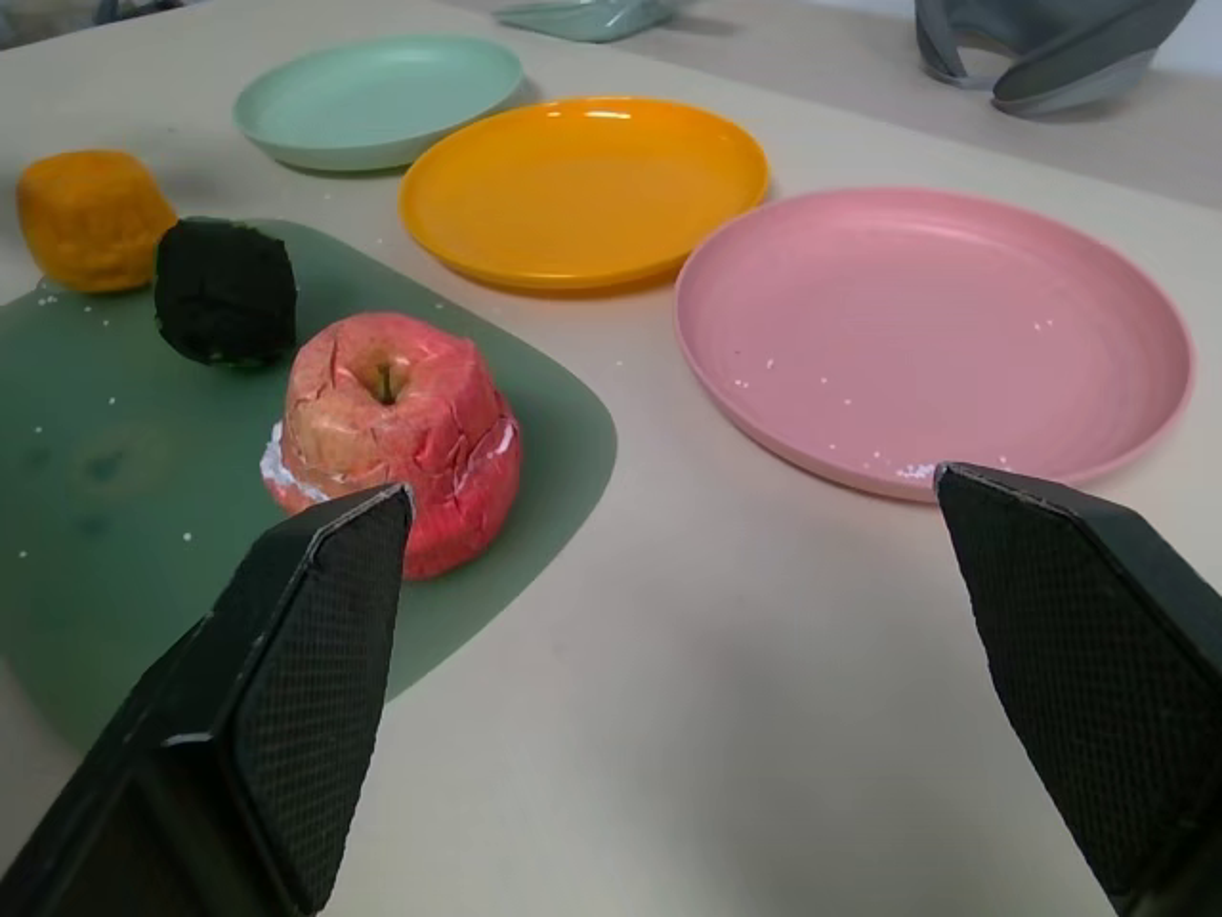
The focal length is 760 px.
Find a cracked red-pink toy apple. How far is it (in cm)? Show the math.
Position in the image: (392, 459)
Edges: (284, 397), (516, 491)
Span in pixels = sqrt((516 - 284)^2 + (491 - 397)^2) = 250 px
Actual span: about 7.2 cm
Depth = focal length * actual span / span in pixels = 760 * 7.2 / 250 = 21.9 cm
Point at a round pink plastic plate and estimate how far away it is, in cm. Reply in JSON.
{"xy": [938, 333], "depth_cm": 31.6}
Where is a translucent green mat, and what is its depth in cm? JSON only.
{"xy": [115, 514], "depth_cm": 27.2}
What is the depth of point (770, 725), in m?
0.208
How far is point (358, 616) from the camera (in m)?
0.080
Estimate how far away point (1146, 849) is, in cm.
6.4
